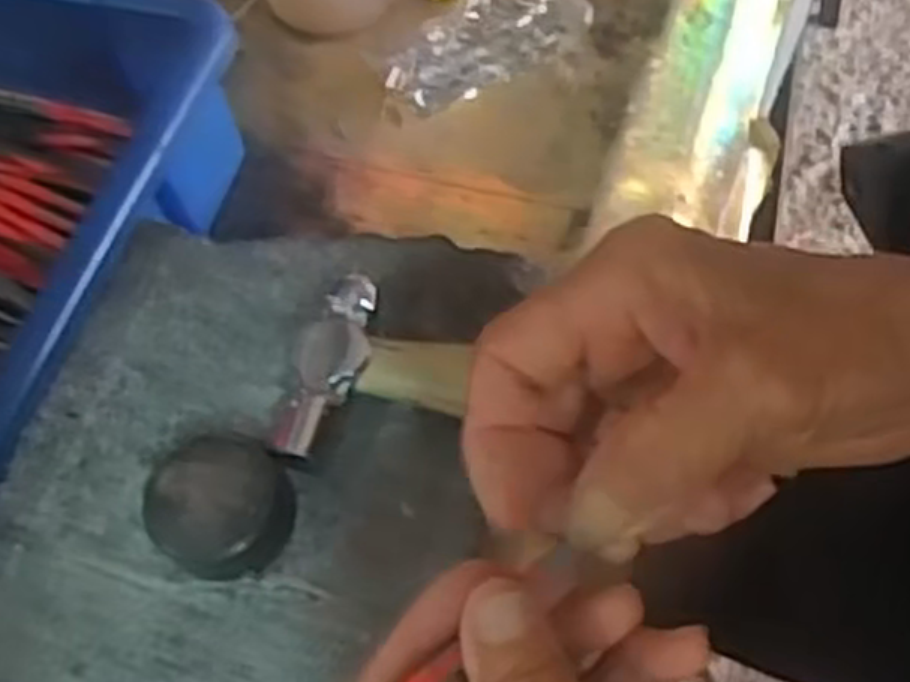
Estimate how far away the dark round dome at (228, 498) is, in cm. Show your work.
Opposite edges: (141, 507), (296, 507)
Actual size ≈ 4.4 cm
Size in the image = 296 - 141 = 155 px
Focal length ≈ 1180 px
Depth = focal length × actual size / size in the image = 1180 × 4.4 / 155 = 33.5 cm
